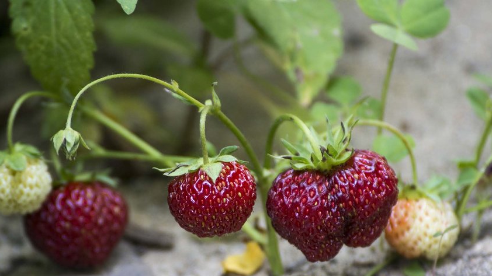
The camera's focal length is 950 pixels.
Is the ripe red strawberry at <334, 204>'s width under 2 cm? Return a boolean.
false
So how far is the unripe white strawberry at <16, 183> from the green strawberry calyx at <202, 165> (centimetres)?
6.6 cm
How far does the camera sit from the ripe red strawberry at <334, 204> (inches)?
10.5 in
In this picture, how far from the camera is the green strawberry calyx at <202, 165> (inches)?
10.5 in
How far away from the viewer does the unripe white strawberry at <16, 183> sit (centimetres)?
29.6 cm
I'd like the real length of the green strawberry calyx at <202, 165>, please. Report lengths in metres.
0.023 m
